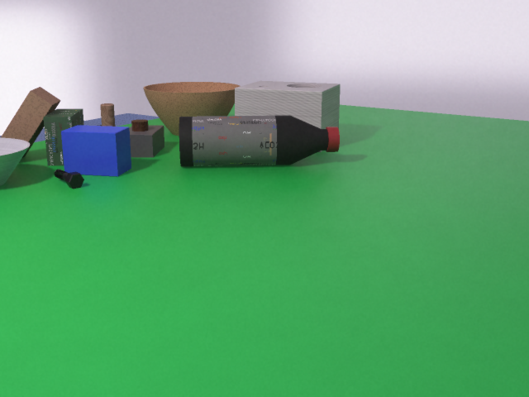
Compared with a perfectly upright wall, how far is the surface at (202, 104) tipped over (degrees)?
25
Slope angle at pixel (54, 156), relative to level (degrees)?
90
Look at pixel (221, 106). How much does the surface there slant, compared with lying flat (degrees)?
63
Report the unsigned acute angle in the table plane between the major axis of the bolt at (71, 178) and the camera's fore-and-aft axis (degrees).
41
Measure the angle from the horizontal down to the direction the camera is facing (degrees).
16
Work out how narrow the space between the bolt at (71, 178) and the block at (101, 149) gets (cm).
2
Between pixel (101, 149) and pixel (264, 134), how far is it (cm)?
18
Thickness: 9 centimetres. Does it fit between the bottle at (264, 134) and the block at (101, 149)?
No
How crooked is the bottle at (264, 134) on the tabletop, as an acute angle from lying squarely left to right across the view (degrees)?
5
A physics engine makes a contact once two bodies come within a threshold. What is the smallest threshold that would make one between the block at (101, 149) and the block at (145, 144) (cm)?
6
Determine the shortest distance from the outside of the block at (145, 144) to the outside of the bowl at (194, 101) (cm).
5
